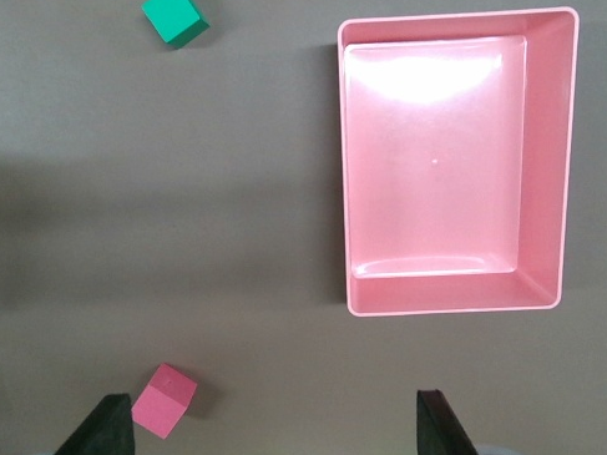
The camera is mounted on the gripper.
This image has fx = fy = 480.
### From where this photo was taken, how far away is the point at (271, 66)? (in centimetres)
About 59.0cm.

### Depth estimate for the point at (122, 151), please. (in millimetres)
621mm from the camera.

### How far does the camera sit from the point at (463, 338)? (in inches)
Close to 26.3in.

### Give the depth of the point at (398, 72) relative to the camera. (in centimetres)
I'd say 58.3cm.

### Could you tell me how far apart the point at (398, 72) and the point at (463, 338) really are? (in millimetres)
About 368mm.

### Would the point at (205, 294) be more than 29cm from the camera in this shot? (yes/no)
Yes

